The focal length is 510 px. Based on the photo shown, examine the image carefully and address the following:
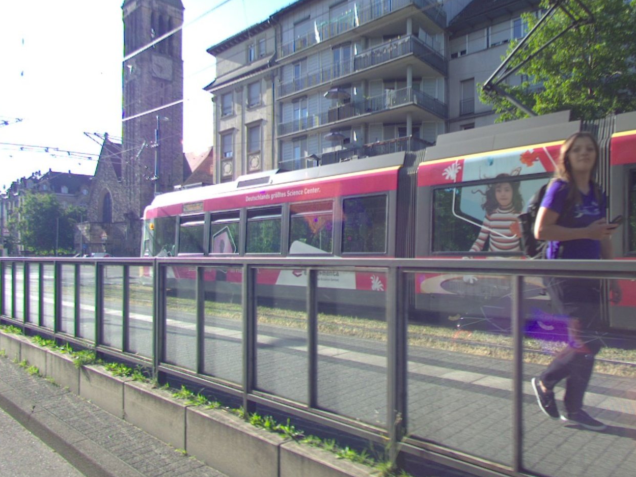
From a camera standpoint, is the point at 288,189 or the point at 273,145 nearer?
the point at 288,189

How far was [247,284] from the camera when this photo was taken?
13222mm

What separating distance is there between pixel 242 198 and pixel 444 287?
6.67 meters

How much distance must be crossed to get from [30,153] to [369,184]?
2041 cm

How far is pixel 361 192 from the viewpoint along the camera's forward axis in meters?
10.4

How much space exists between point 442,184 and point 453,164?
393 millimetres

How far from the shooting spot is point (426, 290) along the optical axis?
9.14 meters

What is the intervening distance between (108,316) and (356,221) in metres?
4.85

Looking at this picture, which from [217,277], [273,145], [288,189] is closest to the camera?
[288,189]

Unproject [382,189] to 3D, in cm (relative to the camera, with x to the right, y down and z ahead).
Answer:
(128, -95, 997)

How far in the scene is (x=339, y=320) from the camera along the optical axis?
1007 cm

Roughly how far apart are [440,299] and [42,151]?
21.5 metres

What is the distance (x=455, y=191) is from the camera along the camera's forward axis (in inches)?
341

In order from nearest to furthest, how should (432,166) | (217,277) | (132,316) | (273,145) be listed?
(132,316)
(432,166)
(217,277)
(273,145)

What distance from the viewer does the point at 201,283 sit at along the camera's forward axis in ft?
48.9

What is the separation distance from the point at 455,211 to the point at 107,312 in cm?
624

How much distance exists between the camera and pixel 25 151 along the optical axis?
23938 mm

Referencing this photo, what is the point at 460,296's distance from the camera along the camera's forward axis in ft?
27.8

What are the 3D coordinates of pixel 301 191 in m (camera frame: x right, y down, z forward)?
(-0.36, -1.04, 11.82)

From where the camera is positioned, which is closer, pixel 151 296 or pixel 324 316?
pixel 324 316

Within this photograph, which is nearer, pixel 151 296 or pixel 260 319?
pixel 260 319

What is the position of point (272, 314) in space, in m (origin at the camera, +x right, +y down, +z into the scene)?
(-0.98, 1.63, 11.27)

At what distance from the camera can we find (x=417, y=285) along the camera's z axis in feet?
30.2
